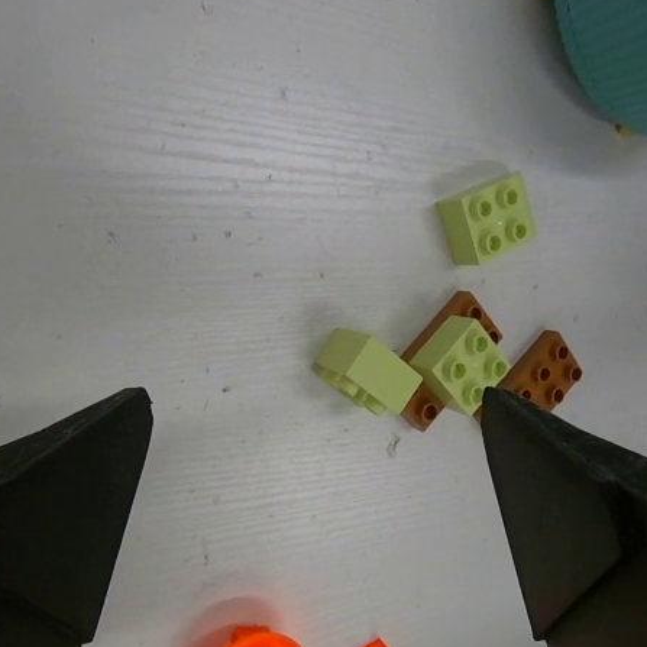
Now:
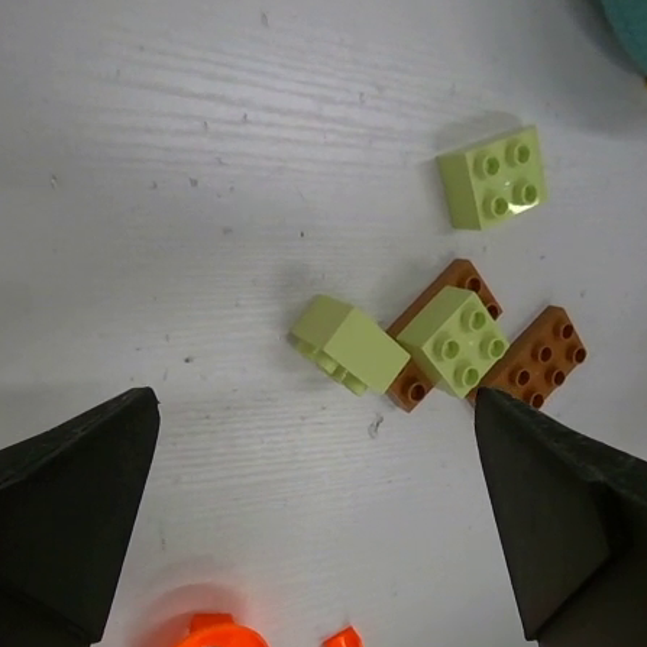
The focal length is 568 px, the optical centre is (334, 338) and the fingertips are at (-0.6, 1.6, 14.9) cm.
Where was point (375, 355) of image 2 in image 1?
[392, 377]
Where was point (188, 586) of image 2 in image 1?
[230, 600]
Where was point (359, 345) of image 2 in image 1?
[377, 369]
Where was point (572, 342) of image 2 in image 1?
[568, 362]
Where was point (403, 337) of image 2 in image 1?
[415, 362]
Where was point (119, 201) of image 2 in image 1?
[164, 253]
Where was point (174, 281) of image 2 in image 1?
[212, 320]
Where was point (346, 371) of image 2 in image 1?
[366, 393]
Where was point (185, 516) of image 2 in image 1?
[226, 532]
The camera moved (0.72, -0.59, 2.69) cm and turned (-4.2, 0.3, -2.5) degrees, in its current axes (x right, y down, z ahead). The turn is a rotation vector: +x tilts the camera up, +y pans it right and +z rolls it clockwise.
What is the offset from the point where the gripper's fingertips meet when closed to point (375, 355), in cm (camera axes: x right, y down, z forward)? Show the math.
Same point in image 1: (392, 377)
Lens distortion: small
With the camera's turn undone = (392, 377) rotated by (4.2, -0.3, 2.5) degrees = (388, 338)
Shift in y = 338 - 355 = -17 px
Pixels from centre = 338 - 338 = 0 px
Depth = (focal length × move down - pixels from centre × move ahead) / shift = (568 × (-0.59) - 0 × 2.69) / (-17) = (-335.12 - 0) / (-17) = -335.12 / (-17) = 19.7 cm
Right of the camera = (x - centre x) × depth / focal length = (375 - 334) × 19.7 / 568 = 1.4 cm
Down from the camera = (y - centre y) × depth / focal length = (355 - 338) × 19.7 / 568 = 0.6 cm
Offset = (right, down, depth) - fingertips = (1.4, 0.6, 19.7) - (-0.6, 1.6, 14.9) = (2.0, -1.0, 4.8) cm
Would the fingertips close on that exact spot? no
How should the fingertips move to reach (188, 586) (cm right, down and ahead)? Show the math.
Same point in image 1: (230, 600)
Lens distortion: small
With the camera's turn undone = (230, 600) rotated by (4.2, -0.3, 2.5) degrees = (220, 547)
Shift in y = 547 - 586 = -39 px
Pixels from centre = 547 - 338 = 209 px
Depth = (focal length × move down - pixels from centre × move ahead) / shift = (568 × (-0.59) - 209 × 2.69) / (-39) = (-335.12 - 562.21) / (-39) = -897.33 / (-39) = 23.0 cm
Right of the camera ≈ -5.9 cm
Down from the camera ≈ 10.2 cm
Offset = (right, down, depth) - fingertips = (-5.9, 10.2, 23.0) - (-0.6, 1.6, 14.9) = (-5.3, 8.6, 8.1) cm
Would the fingertips close on that exact spot? no
